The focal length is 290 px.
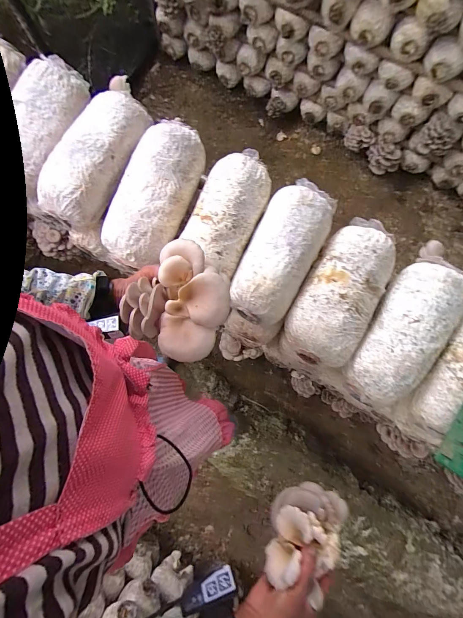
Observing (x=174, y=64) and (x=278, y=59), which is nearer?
(x=278, y=59)

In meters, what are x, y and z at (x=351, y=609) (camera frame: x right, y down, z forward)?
(0.529, 1.322, 1.285)

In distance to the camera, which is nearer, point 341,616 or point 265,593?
point 265,593

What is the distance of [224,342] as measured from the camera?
1.25m

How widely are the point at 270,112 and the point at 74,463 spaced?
182.3cm

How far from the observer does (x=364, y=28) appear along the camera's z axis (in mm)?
1126

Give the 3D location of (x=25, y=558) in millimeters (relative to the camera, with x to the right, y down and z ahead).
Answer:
(-119, 144, 169)

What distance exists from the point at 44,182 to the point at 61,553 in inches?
27.36

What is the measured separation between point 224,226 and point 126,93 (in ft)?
1.26

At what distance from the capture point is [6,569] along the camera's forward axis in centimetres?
16.0

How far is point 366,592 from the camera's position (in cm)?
126.9

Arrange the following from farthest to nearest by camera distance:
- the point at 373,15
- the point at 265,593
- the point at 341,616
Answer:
the point at 341,616
the point at 373,15
the point at 265,593

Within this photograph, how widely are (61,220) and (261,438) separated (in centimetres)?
108.9

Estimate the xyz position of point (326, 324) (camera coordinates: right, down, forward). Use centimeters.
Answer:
(19.6, 3.2, 60.2)

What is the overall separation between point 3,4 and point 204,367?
160.2cm

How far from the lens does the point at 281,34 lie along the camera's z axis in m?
1.26

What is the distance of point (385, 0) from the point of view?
1043mm

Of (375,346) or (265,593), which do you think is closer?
(265,593)

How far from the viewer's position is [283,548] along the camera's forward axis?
1.238ft

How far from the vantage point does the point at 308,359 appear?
0.65 metres

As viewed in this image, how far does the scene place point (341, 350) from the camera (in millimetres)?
602

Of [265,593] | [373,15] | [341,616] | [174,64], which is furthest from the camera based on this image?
[174,64]

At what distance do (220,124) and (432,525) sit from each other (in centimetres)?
215.8
